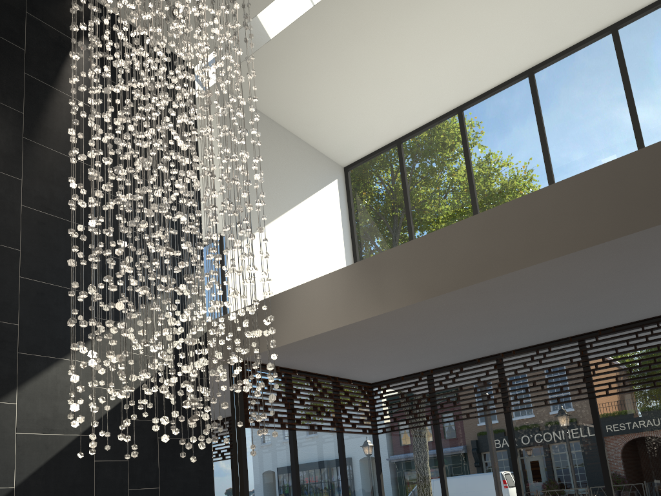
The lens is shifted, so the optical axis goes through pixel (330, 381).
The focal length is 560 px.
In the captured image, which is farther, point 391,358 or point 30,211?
point 391,358

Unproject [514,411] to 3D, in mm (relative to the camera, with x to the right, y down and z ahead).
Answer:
(1973, 320, 5959)

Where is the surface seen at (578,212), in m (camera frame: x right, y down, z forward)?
(1.57, -1.07, 3.53)

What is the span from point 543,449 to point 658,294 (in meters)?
1.94

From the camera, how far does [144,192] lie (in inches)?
122

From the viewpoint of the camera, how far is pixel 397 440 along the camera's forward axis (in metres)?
6.86

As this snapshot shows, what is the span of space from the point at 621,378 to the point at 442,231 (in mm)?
2588

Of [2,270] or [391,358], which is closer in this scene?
[2,270]

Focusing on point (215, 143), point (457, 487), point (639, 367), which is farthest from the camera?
point (457, 487)

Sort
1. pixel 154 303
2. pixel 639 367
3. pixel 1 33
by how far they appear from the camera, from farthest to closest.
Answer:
1. pixel 639 367
2. pixel 1 33
3. pixel 154 303

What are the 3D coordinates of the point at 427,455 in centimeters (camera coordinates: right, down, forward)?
(114, 87, 659)

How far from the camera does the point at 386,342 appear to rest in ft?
17.2

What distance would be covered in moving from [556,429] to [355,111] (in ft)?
14.3

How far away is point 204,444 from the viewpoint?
10.5ft

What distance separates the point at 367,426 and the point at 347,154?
3.69 meters

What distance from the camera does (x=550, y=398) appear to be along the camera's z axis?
5.70m

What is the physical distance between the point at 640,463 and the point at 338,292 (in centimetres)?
325

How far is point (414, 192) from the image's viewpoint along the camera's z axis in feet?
23.3

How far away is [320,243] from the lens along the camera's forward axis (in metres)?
7.01

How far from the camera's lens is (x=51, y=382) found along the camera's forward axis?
3.98m

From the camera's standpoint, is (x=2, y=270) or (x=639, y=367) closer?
(x=2, y=270)

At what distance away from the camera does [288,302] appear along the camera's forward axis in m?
5.02

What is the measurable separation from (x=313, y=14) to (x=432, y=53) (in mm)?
1392
